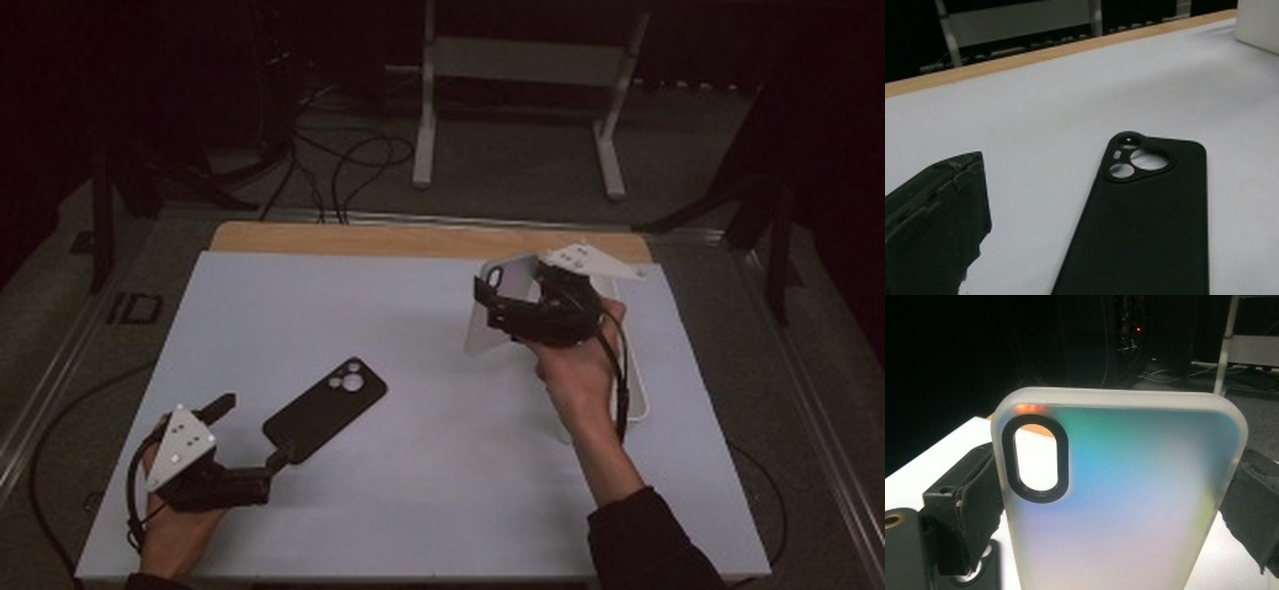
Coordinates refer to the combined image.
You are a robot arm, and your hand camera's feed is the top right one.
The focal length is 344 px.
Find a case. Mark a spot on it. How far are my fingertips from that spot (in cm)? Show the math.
Where the fingertips would meet: at (1153, 177), depth ≈ 11.4 cm
Case: at (1137, 242), depth ≈ 19.3 cm
Ahead = object depth - fingertip depth = 19.3 - 11.4 = 7.9 cm
Right of the fingertips ≈ -0.2 cm
Down from the fingertips ≈ 4.2 cm
Total distance = √(ahead² + right² + down²) = √(7.9² + (-0.2)² + 4.2²) = 8.9 cm
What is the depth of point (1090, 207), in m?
0.215
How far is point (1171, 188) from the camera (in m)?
0.229
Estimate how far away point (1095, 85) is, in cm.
38.0
